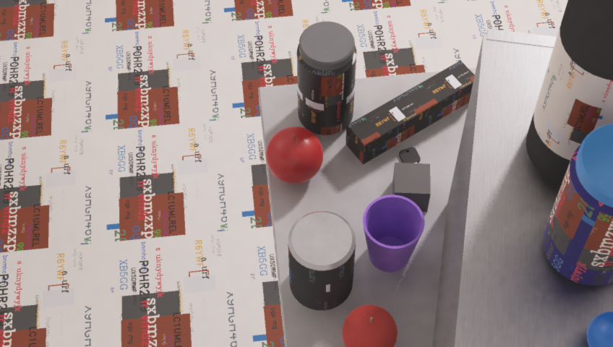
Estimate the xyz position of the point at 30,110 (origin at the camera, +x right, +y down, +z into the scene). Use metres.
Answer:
(-0.635, -0.146, 2.429)

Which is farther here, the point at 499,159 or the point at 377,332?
the point at 377,332

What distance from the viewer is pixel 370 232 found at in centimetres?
123.8

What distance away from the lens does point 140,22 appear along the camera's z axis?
2568 millimetres

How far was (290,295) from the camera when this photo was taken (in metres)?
1.234

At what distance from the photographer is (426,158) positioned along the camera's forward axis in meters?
1.335

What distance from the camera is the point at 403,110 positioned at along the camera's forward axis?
4.335 feet

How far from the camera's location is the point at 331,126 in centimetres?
133.3

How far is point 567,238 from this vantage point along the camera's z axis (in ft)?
2.757

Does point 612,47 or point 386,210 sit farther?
point 386,210

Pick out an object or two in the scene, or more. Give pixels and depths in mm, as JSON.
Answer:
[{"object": "box", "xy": [410, 112], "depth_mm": 1320}, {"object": "block", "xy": [413, 183], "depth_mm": 1265}]

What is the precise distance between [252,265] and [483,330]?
1378 millimetres

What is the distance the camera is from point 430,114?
133.9 cm

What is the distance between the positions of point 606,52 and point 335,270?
451 millimetres

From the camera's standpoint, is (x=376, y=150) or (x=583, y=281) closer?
(x=583, y=281)

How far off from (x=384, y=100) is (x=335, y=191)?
154mm

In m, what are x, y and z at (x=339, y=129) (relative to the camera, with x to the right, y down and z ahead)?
(0.042, -0.056, 1.345)

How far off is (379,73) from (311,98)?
1212 mm
